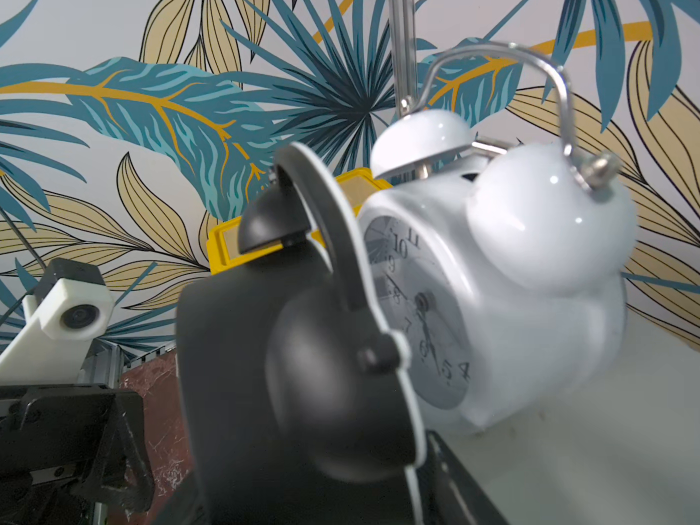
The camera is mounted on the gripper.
[request] How far is point [275, 102] from where the picture was taken, in cm?
[reply] 59.2 cm.
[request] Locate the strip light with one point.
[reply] I can't find the strip light in this picture.
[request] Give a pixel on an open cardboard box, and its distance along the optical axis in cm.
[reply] I don't see the open cardboard box anywhere in the frame.
[request] Depth of the white twin-bell clock at [500, 298] from the viewer, in cm?
[reply] 8.3 cm.
[request] Estimate the distance between the camera and point [458, 95]. Answer in cm.
[reply] 60.1 cm.
